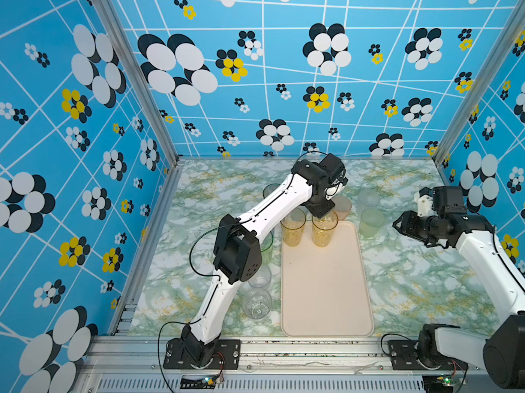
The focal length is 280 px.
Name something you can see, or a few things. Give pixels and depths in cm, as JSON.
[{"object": "white frosted glass", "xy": [368, 198], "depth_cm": 103.1}, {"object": "large clear glass", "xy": [257, 302], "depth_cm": 83.8}, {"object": "green frosted glass", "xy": [368, 228], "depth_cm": 99.2}, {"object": "beige plastic tray", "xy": [322, 292], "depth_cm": 84.9}]
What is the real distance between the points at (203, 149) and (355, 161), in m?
0.688
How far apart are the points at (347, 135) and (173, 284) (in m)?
0.872
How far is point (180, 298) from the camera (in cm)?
85.5
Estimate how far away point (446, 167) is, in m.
1.217
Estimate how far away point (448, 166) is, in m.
1.206
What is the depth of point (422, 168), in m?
1.189
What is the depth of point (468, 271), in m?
0.899
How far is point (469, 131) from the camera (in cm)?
106.1
